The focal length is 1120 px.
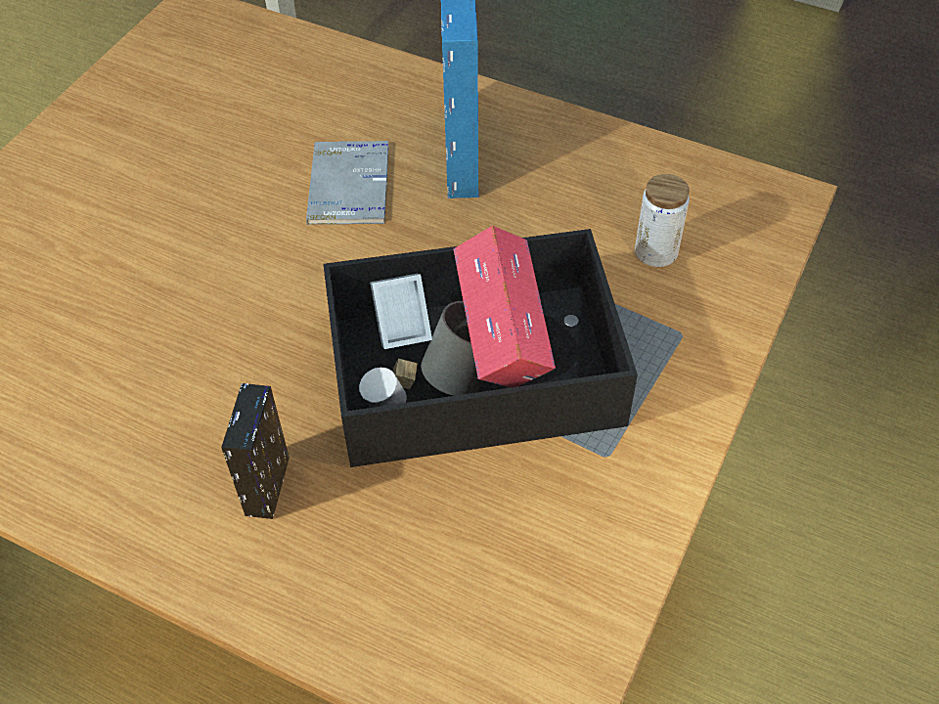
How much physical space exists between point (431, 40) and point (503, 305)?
1790mm

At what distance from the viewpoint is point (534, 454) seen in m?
1.497

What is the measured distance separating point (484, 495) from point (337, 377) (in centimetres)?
24.5

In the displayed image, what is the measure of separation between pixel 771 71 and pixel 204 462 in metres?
2.028

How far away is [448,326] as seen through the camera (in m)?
1.544

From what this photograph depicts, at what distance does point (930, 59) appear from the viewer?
2.944 meters

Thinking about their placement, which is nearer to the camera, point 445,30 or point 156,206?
point 445,30

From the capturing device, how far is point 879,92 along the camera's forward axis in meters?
2.865

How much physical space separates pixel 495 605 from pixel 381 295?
44.6 centimetres

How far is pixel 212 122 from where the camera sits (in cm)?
190.6

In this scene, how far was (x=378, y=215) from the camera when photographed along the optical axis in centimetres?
175.3

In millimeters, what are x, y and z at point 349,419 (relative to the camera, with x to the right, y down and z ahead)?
(-150, 85, 1399)

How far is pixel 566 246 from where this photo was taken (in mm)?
1592

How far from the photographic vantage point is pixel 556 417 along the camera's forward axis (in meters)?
1.473

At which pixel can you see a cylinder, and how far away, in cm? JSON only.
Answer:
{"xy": [381, 388], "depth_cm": 147.8}

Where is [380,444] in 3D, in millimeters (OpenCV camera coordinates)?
(-115, 120, 1455)

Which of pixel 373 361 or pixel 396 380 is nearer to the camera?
pixel 396 380

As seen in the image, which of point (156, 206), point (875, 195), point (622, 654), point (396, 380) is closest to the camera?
point (622, 654)
